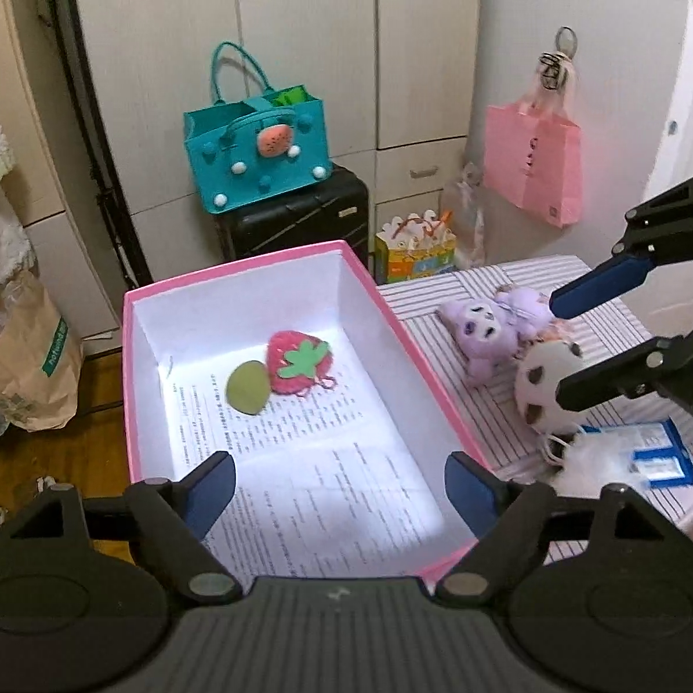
Which half of the picture would contain the purple plush near (487, 337), right or left, after a flip that keeps the left and right edges where they are?
[a] right [b] left
a
Counting items across the picture from one side, which side, right or left, should you count from for the blue-white packet near (661, 456) to be counted after the green sponge near (248, 387)?
[a] right [b] left
b
If a sideways scanning beam hits the blue-white packet near (661, 456) after the spotted white plush near (543, 383), is it travelling toward the right or left?
[a] right [b] left
a
Say the purple plush near (487, 337) is blown rightward. Does it drift toward the middle or the edge of the image?
[a] the edge [b] the middle
a
